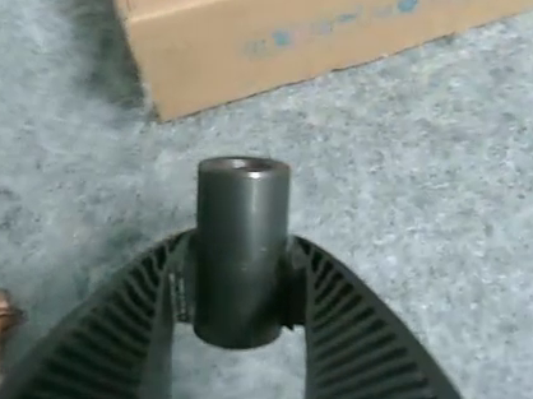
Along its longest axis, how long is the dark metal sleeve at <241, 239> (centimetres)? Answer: 3.8 cm
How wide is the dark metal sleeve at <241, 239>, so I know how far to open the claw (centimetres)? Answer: 1.9 cm
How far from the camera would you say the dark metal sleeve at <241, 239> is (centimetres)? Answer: 11.5 cm
